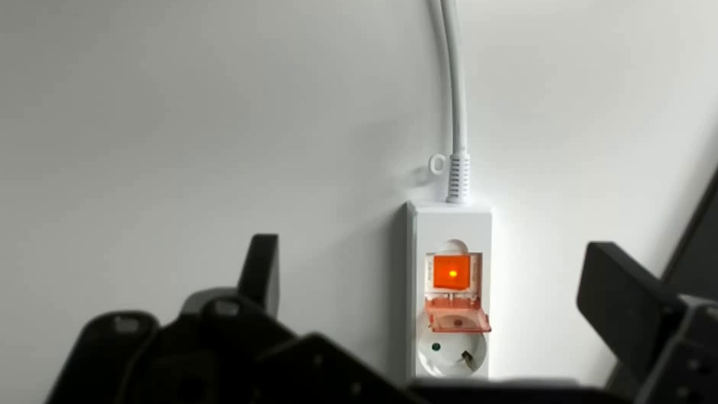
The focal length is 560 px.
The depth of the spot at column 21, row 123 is 0.358 m.
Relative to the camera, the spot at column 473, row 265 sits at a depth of 0.354 m.
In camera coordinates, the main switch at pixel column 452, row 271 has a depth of 0.353 m.
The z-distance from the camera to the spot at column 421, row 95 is 0.360 m.
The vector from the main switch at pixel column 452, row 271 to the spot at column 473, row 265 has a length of 0.014 m.
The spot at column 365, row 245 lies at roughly 0.375 m from the camera.
